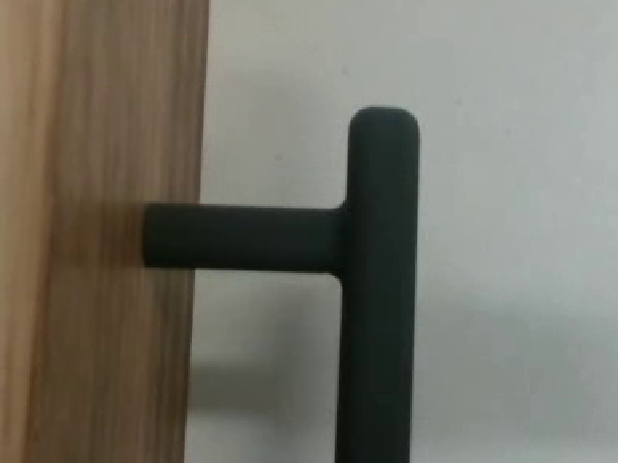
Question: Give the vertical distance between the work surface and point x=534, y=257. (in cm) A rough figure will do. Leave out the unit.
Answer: 0

